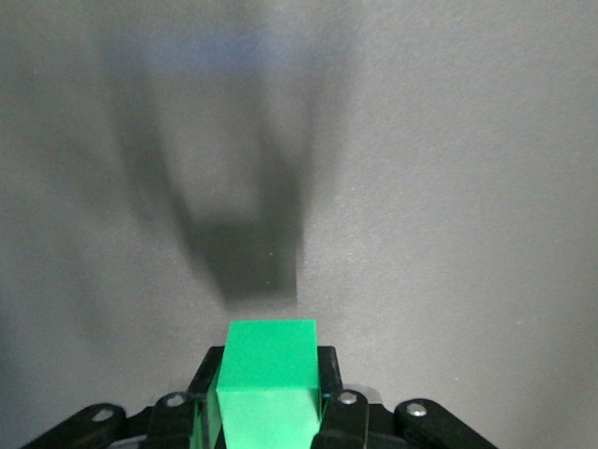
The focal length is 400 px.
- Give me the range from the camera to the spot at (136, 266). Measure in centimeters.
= 18.2
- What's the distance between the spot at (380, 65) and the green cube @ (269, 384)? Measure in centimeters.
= 12.0
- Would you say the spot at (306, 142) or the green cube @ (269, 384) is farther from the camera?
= spot at (306, 142)
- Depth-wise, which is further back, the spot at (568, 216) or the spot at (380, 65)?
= spot at (568, 216)
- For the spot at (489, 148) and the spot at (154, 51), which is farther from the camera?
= spot at (489, 148)
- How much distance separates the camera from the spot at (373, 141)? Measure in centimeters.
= 16.2
